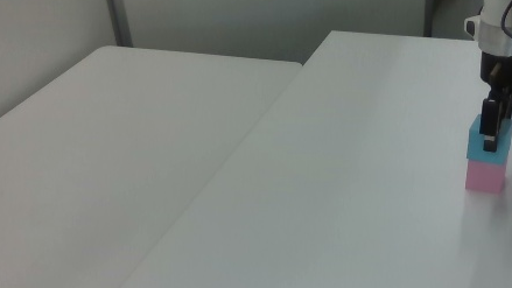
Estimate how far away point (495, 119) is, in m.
1.149
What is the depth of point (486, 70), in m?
1.150
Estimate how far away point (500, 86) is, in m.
1.148
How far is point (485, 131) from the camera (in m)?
1.167
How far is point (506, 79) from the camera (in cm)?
113.9
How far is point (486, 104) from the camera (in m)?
1.144
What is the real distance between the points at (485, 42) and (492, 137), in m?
0.159
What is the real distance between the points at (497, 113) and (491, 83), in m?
0.052
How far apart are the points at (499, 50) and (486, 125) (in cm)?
13.0
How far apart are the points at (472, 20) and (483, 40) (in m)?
0.058
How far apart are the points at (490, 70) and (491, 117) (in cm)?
7.4
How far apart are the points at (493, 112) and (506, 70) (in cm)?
6.8
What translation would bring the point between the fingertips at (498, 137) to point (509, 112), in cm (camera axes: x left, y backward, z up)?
-2.2, -1.1, 4.5
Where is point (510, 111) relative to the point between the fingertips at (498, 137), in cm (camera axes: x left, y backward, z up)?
-2.3, -0.9, 4.6
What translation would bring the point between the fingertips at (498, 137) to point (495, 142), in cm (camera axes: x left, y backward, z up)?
2.0, 4.8, -1.6
